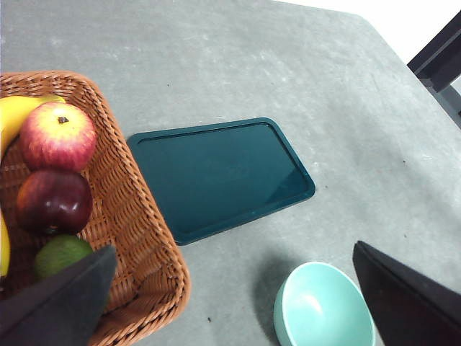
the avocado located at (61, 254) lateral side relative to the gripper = left
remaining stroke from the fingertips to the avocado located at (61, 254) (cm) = 12.8
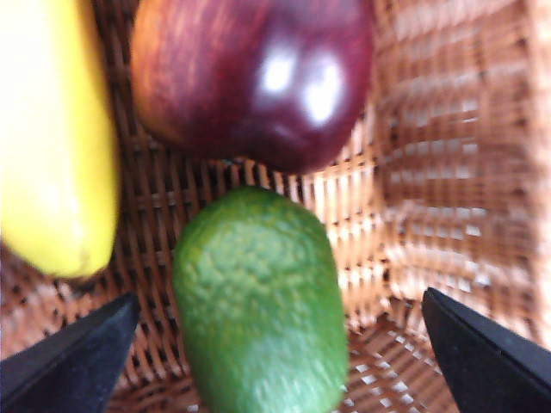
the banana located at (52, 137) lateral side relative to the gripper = left
